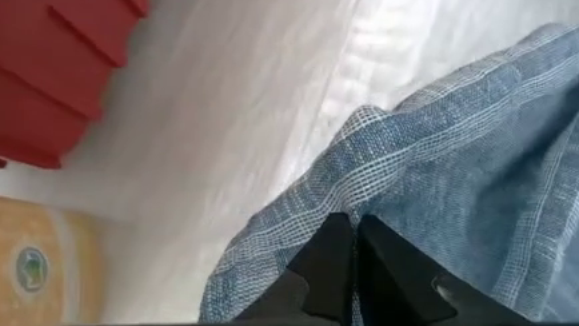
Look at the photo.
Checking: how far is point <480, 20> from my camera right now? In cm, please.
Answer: Depth: 24.1 cm.
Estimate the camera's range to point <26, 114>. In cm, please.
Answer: Around 19.9 cm.
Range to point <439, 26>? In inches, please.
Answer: Roughly 9.6 in from the viewpoint.
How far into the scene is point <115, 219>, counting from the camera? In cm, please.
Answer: Roughly 24.4 cm.
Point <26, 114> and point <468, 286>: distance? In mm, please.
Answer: Best guess: 201 mm.
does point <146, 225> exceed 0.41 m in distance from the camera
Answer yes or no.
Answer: no
